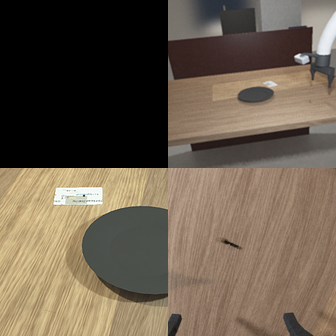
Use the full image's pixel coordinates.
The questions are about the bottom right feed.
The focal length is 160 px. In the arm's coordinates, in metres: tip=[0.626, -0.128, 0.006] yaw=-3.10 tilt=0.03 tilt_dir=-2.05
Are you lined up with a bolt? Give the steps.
Bolt: pixel (229, 243)
Spot straight below the gripper: (231, 283)
Error right in the image ~ -0.002 m
Error up in the image ~ 0.057 m
Image right, in the arm's axes = (cos(yaw), sin(yaw)) = (cos(-3.10), sin(-3.10)) = (-0.999, -0.042)
Image up, in the arm's axes = (-sin(yaw), cos(yaw)) = (0.042, -0.999)
Move = error right * image right + error up * image up = -0.002 * (-0.999, -0.042) + 0.057 * (0.042, -0.999) = (0.004, -0.057) m
Target = tip + move = (0.626, -0.128) + (0.004, -0.057) = (0.630, -0.185) m
Distance to move = sqrt(0.004**2 + (-0.057)**2) = 0.057 m
Lined up (within 0.02 m)? 0.057 >= 0.02, so no
